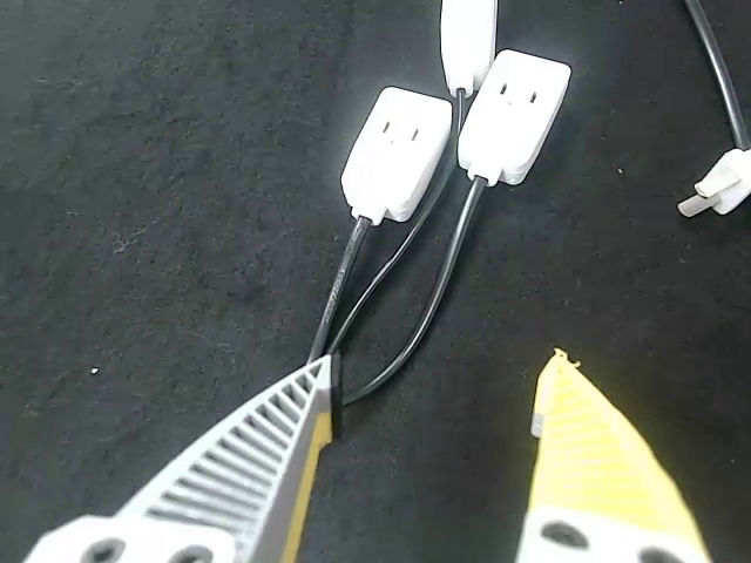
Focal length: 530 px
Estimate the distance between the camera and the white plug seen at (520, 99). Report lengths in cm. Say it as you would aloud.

twenty centimetres

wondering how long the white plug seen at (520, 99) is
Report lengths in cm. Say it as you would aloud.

five centimetres

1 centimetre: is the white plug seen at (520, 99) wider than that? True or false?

true

